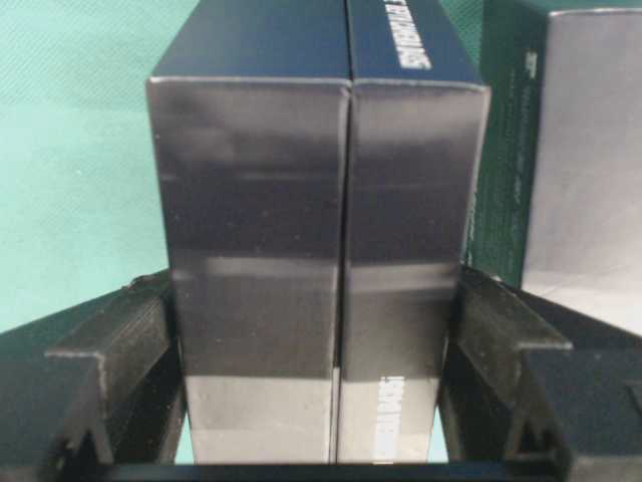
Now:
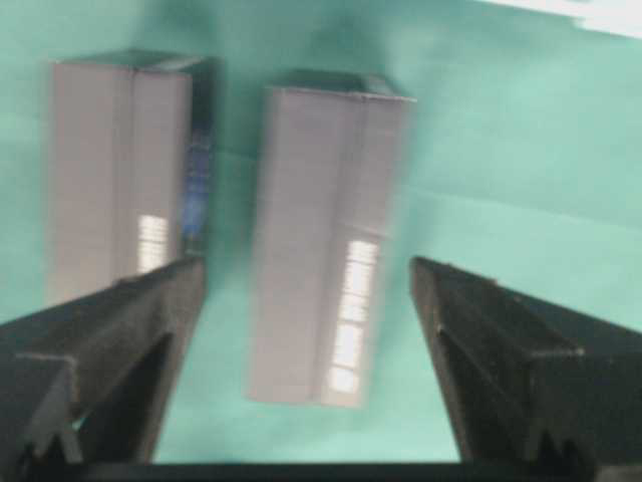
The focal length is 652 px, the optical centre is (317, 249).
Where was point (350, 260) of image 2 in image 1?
out of view
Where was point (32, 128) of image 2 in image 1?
[109, 115]
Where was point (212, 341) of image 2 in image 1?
hidden
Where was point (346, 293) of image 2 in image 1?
out of view
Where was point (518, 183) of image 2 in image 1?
out of view
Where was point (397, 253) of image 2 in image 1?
out of view
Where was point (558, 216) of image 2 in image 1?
out of view
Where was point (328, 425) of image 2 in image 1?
out of view
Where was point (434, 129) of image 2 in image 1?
out of view
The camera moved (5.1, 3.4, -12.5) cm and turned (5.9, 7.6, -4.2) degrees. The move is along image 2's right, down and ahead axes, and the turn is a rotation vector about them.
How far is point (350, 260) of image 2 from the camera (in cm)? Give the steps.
Same point in image 1: out of view, so can't triangulate
Depth ≈ 27.4 cm
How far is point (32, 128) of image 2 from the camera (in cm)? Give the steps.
Same point in image 1: (109, 115)
Lens distortion: small
Corrected for the turn = (109, 115) rotated by (-5.9, -7.6, 4.2) degrees = (22, 160)
Parallax in y = 160 - 128 = 32 px
Pixels from centre = 160 - 249 = -89 px
Depth = (focal length * move down - pixels from centre * move ahead) / parallax = (652 * 3.4 - (-89) * (-12.5)) / 32 = (2216.8 - 1112.5) / 32 = 1104.3 / 32 = 34.5 cm
